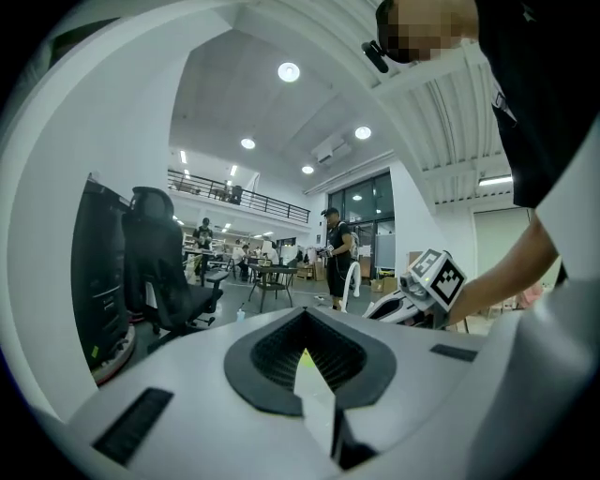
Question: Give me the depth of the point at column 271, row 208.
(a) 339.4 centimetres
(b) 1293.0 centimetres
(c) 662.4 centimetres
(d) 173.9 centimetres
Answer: (c) 662.4 centimetres

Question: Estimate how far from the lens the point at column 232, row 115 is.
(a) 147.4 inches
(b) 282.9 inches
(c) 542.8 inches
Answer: (a) 147.4 inches

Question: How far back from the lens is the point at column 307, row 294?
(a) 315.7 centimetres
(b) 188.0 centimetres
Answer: (a) 315.7 centimetres

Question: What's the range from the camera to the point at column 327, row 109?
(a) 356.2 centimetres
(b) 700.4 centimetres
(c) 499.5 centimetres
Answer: (a) 356.2 centimetres

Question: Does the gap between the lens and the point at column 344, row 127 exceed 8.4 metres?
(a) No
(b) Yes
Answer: (a) No

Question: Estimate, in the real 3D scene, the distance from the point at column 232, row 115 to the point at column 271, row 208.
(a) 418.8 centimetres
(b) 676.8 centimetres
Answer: (a) 418.8 centimetres

